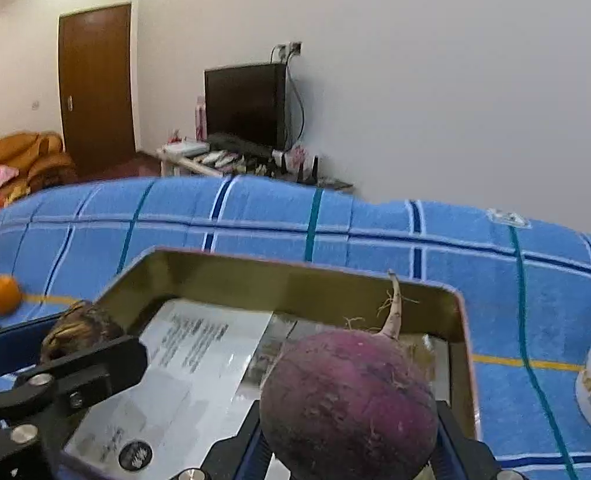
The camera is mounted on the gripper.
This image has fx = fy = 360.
Identify the one closer to the camera: pixel (515, 319) or pixel (103, 358).
a: pixel (515, 319)
b: pixel (103, 358)
b
Looking at this photo, is pixel (562, 409) or pixel (486, 126) farther from where the picture was taken?
a: pixel (486, 126)
b: pixel (562, 409)
a
If you measured from the camera, how much farther would pixel (202, 135) be than pixel (302, 249)?
a: 300 centimeters
b: 214 centimeters
b
What depth does the camera see pixel (436, 188) at?
a: 60 centimeters
b: 127 centimeters
b
Q: distance between pixel (515, 319) and pixel (562, 409)?
a: 12 centimeters
b: 7 centimeters
b
